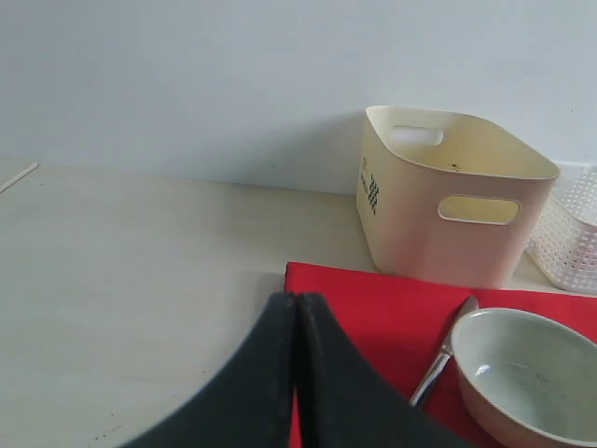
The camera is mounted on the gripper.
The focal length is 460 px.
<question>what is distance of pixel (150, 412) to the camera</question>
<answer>About 13.1 inches</answer>
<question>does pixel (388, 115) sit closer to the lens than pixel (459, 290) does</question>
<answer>Nope</answer>
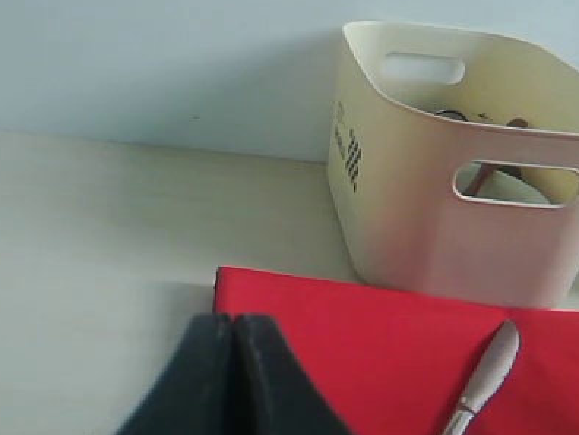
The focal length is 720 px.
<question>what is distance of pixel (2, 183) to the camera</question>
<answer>About 22.5 inches</answer>
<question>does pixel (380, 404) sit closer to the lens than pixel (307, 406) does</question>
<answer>Nope</answer>
